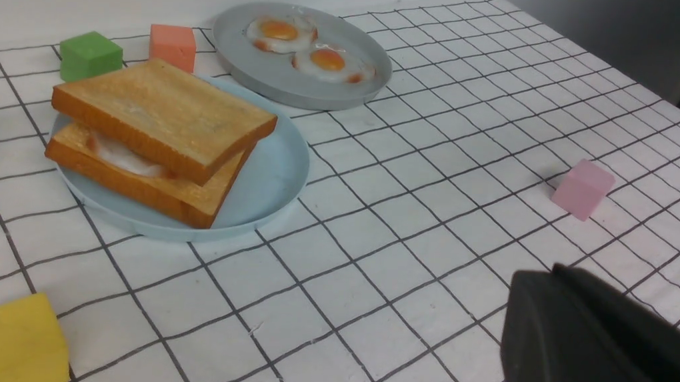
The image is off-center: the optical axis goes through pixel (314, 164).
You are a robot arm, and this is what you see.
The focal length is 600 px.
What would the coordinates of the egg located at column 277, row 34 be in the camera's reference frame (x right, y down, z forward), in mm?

(-41, -140, 649)

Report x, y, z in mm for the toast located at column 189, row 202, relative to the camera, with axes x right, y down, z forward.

(-85, 26, 405)

